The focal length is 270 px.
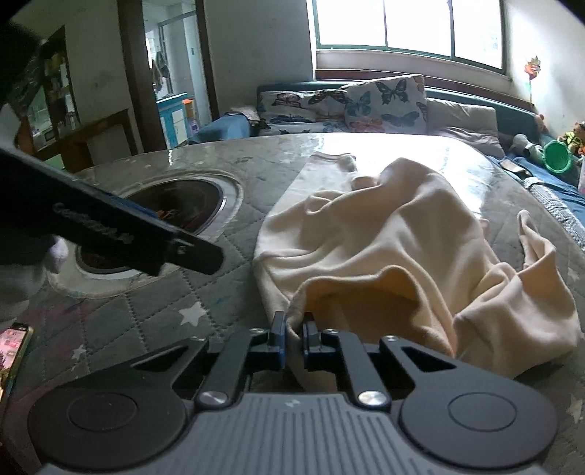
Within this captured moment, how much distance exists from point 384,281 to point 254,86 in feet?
7.213

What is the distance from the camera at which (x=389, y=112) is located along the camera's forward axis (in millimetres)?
1588

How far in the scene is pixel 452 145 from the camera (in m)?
0.509

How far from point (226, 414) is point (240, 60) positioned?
231.3cm

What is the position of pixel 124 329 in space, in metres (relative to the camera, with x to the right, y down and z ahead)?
(-0.146, 0.066, 0.198)

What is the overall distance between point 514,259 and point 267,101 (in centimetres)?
190.2

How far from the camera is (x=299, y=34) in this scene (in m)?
1.548

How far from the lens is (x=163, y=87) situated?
3.078 meters

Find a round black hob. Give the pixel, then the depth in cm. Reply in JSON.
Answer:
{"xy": [175, 204], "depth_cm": 38.1}

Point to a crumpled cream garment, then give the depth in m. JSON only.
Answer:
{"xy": [384, 238], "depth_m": 0.213}

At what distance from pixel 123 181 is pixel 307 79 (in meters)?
1.810

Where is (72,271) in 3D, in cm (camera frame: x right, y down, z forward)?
(-29.0, 2.3, 27.3)

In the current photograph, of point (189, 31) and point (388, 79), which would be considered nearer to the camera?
point (388, 79)

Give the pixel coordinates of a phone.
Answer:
(13, 350)

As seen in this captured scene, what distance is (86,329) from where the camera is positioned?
198mm

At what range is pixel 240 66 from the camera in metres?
1.745

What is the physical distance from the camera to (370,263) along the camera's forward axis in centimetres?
19.9

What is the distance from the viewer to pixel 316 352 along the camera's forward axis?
9.3 cm

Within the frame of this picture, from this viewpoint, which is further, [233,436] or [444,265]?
[444,265]

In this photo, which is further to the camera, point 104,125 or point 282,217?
point 104,125
